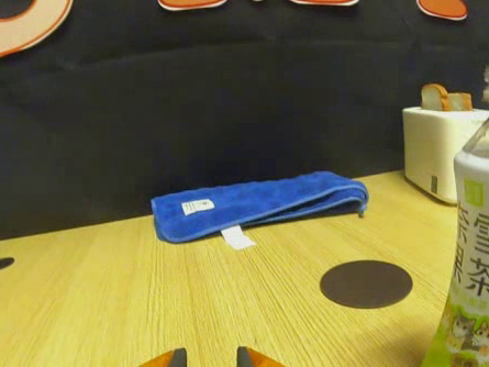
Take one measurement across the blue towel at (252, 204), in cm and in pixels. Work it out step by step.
Real span ~ 37.2 cm
Endpoints: (154, 221), (364, 186)
Span in the image = sqrt((364 - 154)**2 + (221 - 186)**2) = 213 px
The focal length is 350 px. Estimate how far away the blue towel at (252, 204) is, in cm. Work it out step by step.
Distance from the camera = focal length * real span / span in the image = 350 * 37.2 / 213 = 61.1 cm
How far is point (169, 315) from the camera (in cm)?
36.0
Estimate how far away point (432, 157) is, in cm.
51.0
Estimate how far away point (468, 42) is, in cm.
55.4
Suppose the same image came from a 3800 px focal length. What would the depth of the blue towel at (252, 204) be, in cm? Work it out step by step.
Distance from the camera = focal length * real span / span in the image = 3800 * 37.2 / 213 = 663.7 cm
